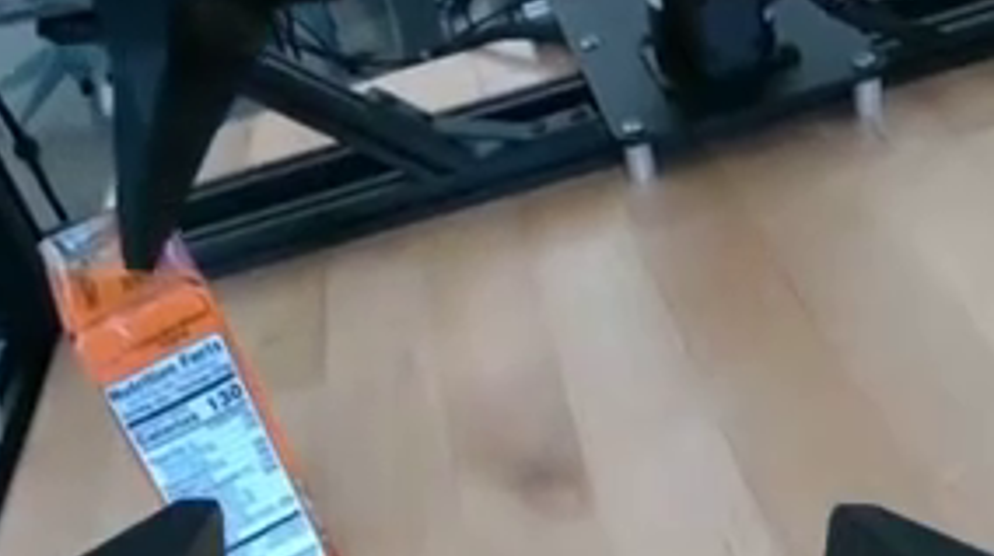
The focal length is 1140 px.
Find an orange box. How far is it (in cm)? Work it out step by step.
Position in the image: (148, 333)
Endpoints: (129, 440), (253, 375)
Apparent size = √((253 − 129)² + (440 − 375)²) = 140 px
True size ≈ 4.0 cm
Distance from the camera = focal length × true size ÷ apparent size = 1140 × 4.0 ÷ 140 = 32.6 cm
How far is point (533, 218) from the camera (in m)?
0.528
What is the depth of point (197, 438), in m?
0.334
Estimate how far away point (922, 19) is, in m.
0.540
